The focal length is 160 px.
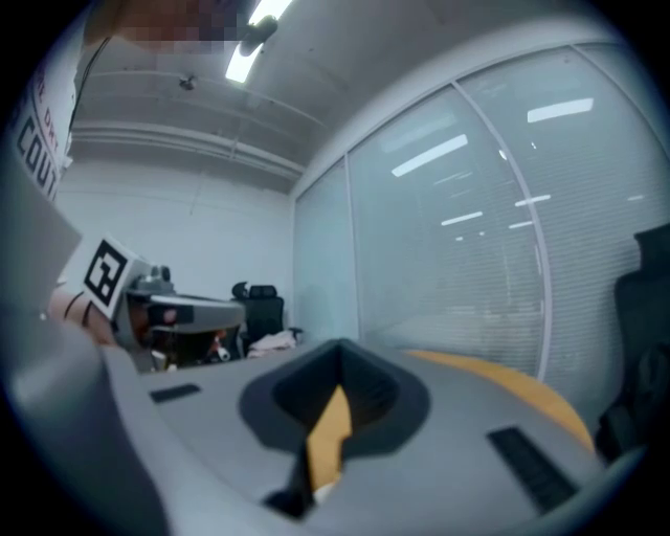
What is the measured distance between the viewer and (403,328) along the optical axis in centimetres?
83.9

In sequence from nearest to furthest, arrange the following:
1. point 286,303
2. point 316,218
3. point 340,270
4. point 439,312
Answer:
point 439,312, point 340,270, point 316,218, point 286,303

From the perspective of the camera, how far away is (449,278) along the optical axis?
671mm

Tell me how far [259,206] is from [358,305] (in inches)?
73.90

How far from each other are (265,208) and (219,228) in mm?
683

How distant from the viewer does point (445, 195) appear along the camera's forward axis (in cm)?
69.1

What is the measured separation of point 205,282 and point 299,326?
1220 millimetres

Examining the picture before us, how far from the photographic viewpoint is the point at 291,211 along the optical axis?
2172 mm

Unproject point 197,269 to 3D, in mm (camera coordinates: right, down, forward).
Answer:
(-1589, 58, 1433)

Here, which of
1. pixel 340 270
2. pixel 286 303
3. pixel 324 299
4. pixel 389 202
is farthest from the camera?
pixel 286 303

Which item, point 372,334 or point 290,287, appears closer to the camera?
point 372,334

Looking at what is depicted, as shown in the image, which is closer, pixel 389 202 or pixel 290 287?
pixel 389 202

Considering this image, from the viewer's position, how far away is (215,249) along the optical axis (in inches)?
62.38

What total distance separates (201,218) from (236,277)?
859 millimetres

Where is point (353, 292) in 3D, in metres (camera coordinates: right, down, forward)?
(0.116, 0.212, 1.167)

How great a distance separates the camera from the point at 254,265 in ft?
6.078

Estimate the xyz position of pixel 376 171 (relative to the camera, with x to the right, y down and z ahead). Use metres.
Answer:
(0.287, -0.698, 1.061)

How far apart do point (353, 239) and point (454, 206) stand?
723 millimetres

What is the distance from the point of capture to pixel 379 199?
3.394 ft

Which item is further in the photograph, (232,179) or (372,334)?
(232,179)

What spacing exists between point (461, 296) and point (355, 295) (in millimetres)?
694

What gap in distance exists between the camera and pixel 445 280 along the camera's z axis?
68.5cm

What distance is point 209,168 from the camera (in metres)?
1.594
